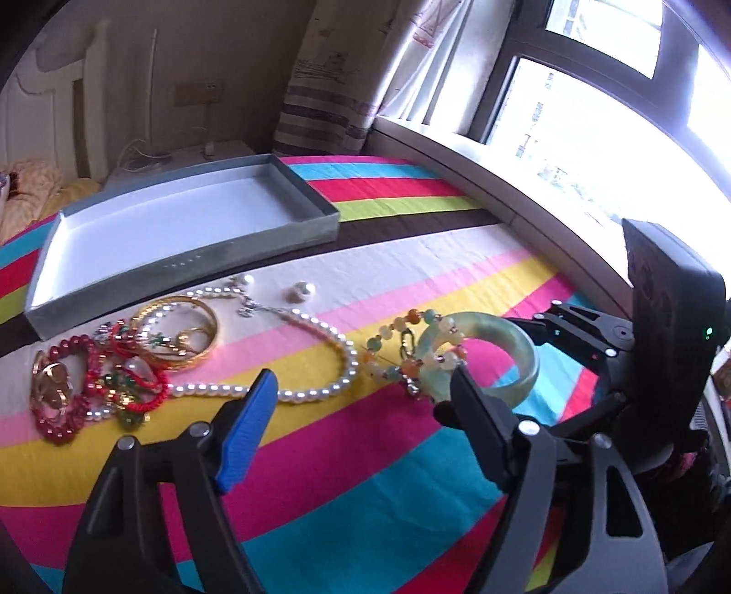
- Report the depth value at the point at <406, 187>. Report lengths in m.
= 0.419
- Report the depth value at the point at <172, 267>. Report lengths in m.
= 0.168
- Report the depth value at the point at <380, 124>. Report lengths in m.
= 0.584
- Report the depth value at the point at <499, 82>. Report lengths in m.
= 0.621
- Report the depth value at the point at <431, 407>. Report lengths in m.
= 0.171
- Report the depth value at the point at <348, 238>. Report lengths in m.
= 0.277
